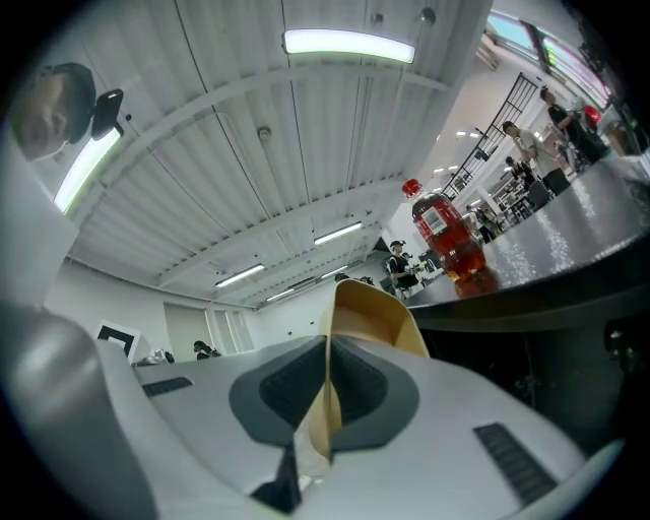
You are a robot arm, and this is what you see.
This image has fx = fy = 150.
What is the distance between the camera and the surface at x=189, y=293? Answer in m. Tell me briefly.
Answer:
Approximately 3.06 metres.
What is the distance between the camera and the surface at x=346, y=152? Answer in m. Tell me briefly.
Answer:
Approximately 1.92 metres.
What is the distance between the camera and the surface at x=353, y=169? Answer in m. Tell me briefly.
Answer:
Approximately 2.26 metres.
What is the distance between the camera and the surface at x=265, y=172? Answer in m. Tell me briefly.
Answer:
Approximately 1.68 metres.
